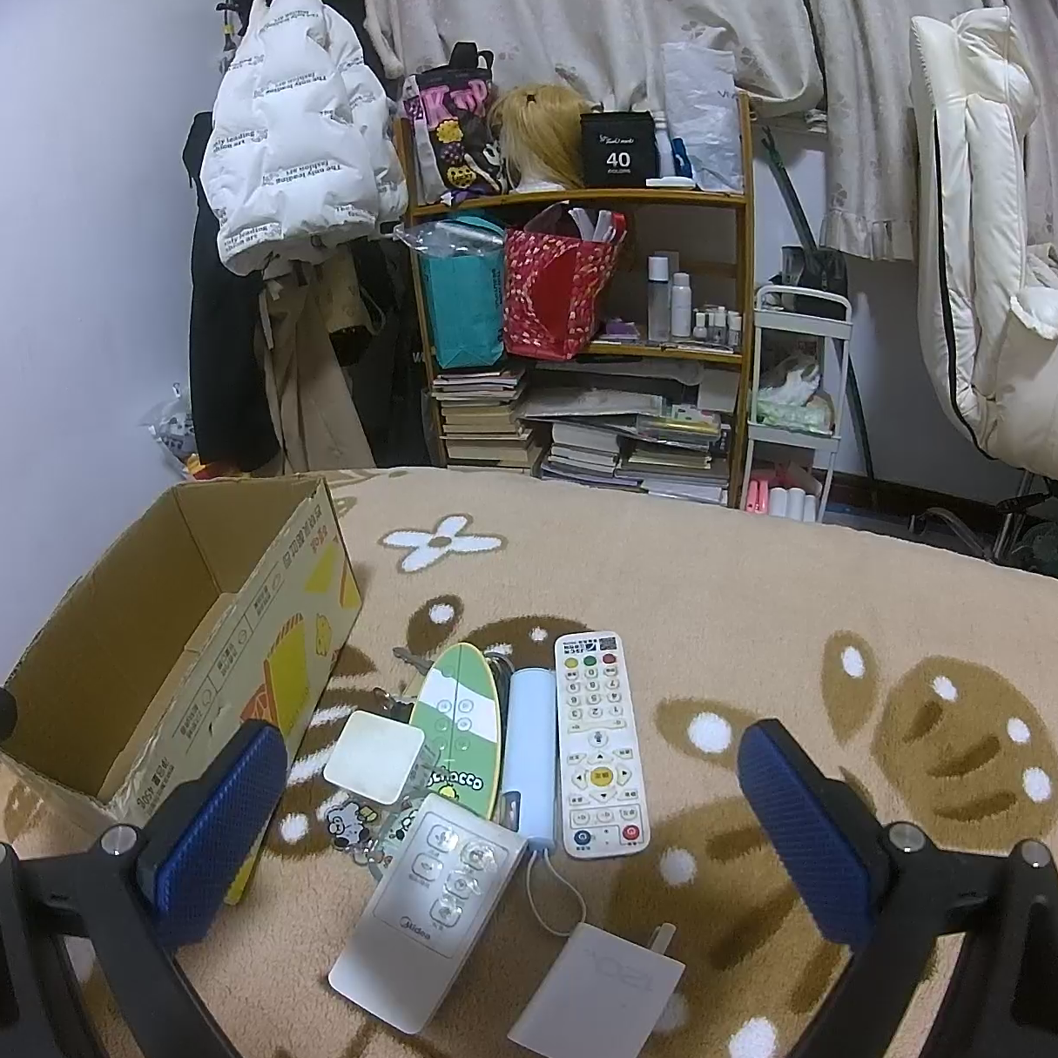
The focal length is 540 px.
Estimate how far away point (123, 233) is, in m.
0.779
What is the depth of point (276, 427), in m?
1.066
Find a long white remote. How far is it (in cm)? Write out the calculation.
Pixel: (600, 744)
Edge pixels: (558, 746), (639, 745)
Span in pixels = sqrt((639 - 558)^2 + (746 - 745)^2) = 81 px
Actual span ≈ 4.2 cm
Distance from the camera = focal length * actual span / span in pixels = 540 * 4.2 / 81 = 28.0 cm
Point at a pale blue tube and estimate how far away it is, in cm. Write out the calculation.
Pixel: (527, 748)
Edge pixels: (502, 758), (556, 758)
Span in pixels = 556 - 502 = 54 px
Actual span ≈ 2.7 cm
Distance from the camera = focal length * actual span / span in pixels = 540 * 2.7 / 54 = 27.0 cm
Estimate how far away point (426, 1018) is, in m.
0.158
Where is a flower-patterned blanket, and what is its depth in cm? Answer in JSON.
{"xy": [818, 617], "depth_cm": 34.0}
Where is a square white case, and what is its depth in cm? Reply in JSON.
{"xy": [374, 756], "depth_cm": 25.6}
